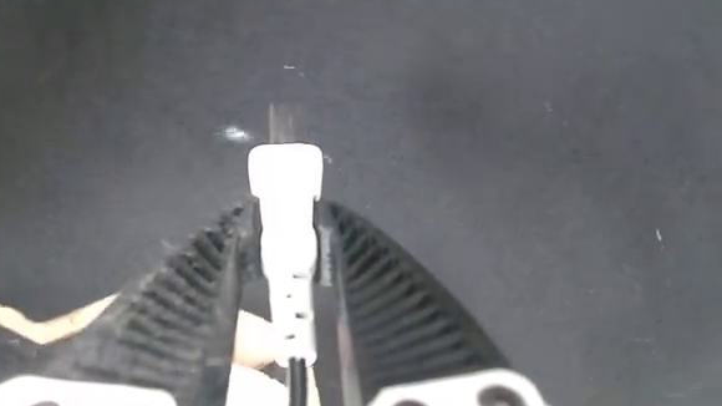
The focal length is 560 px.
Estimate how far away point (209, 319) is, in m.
0.09
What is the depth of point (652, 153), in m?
0.19
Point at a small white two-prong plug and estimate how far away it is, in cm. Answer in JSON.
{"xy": [288, 178], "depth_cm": 11.7}
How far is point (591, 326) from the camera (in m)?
0.22
